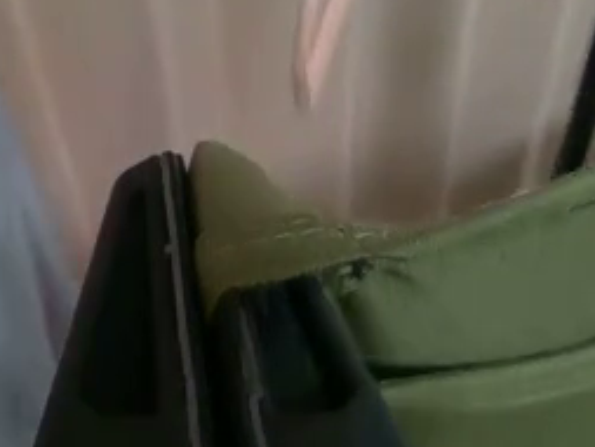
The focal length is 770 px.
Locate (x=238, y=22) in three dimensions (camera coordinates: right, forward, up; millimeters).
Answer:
(-51, 647, 170)

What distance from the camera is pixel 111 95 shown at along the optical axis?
610mm

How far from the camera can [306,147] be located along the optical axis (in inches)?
30.96

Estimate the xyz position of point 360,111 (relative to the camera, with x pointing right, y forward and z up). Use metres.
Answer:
(0.059, 0.802, 0.114)

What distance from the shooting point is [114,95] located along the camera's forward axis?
611 millimetres

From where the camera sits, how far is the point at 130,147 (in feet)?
2.14

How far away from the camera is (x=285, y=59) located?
0.70 meters

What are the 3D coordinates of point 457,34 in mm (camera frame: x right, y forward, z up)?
(153, 812, 190)

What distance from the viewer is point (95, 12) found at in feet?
1.83

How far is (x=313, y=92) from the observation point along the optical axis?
747 millimetres

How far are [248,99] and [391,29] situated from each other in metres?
0.16

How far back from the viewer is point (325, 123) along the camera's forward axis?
78.2 centimetres

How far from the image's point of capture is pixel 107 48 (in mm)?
582
